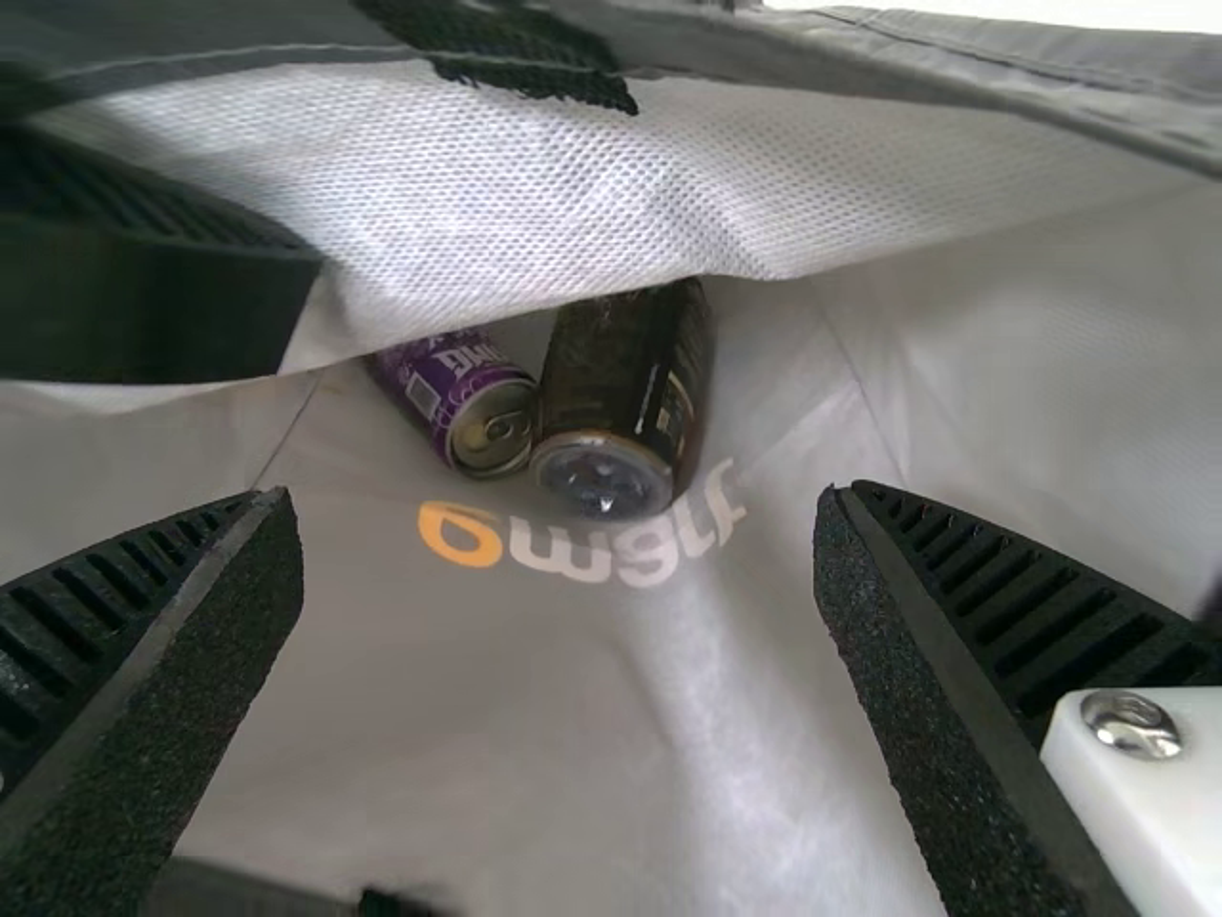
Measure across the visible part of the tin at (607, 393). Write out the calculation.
True size ≈ 7.1 cm
Opposite edges: (540, 385), (703, 406)
Size in pixels = √((703 - 540)² + (406 - 385)²) = 164 px
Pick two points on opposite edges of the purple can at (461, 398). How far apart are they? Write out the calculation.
True size ≈ 4.8 cm
Opposite edges: (424, 430), (508, 359)
Size in pixels = √((508 - 424)² + (430 - 359)²) = 110 px
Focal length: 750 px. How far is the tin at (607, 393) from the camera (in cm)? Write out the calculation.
Depth = focal length · true size / size in pixels = 750 · 7.1 / 164 = 32.5 cm
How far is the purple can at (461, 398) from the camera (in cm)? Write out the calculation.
Depth = focal length · true size / size in pixels = 750 · 4.8 / 110 = 32.7 cm
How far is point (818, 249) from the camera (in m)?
0.108
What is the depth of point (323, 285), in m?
0.123
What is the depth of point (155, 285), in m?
0.100
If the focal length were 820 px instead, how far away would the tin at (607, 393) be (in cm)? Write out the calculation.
Depth = focal length · true size / size in pixels = 820 · 7.1 / 164 = 35.5 cm
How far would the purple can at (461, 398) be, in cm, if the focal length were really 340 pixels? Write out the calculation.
Depth = focal length · true size / size in pixels = 340 · 4.8 / 110 = 14.8 cm
